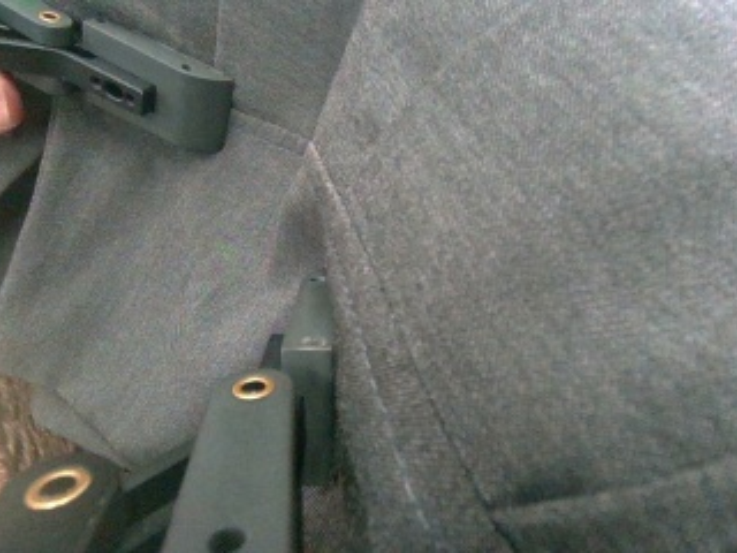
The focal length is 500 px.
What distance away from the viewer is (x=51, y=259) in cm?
18.0

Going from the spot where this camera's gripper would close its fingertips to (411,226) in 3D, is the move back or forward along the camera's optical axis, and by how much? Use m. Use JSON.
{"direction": "back", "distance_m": 0.024}

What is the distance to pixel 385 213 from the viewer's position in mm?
94

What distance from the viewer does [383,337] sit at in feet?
0.29

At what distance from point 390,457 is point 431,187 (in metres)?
0.05

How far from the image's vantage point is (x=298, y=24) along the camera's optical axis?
0.478 feet

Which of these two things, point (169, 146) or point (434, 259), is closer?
point (434, 259)

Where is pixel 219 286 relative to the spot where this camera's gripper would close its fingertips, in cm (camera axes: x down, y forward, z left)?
(-0.3, 5.4, 5.9)

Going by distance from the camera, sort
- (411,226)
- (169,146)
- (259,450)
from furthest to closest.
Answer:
(169,146)
(411,226)
(259,450)

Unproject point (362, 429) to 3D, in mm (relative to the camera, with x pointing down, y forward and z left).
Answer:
(26, 86, 1)

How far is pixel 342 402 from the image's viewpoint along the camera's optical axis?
9.0 centimetres

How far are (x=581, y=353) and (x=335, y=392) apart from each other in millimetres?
44

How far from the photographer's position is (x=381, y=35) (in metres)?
0.11

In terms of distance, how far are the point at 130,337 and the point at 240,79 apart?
0.10 meters

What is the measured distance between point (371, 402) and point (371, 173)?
0.04 metres

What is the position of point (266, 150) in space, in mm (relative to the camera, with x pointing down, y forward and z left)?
(-44, 174, 35)

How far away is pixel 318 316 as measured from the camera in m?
0.10

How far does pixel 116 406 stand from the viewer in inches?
6.62

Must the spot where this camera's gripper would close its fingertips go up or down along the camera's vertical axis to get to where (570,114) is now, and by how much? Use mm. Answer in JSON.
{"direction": "up", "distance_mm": 30}

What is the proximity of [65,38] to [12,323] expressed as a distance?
10.1cm

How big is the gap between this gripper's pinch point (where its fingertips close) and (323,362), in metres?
0.03

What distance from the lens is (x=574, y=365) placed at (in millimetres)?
66

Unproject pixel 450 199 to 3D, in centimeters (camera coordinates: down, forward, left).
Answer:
(-1.3, 8.4, -1.4)

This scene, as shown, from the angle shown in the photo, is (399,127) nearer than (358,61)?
Yes

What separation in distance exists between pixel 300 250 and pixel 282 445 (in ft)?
0.32

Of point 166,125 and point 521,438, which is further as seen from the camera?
point 166,125

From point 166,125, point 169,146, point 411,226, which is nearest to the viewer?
point 411,226
